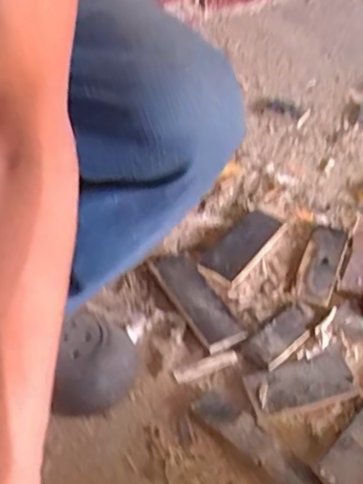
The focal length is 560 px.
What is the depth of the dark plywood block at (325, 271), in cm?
88.1
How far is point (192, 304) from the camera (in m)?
0.787
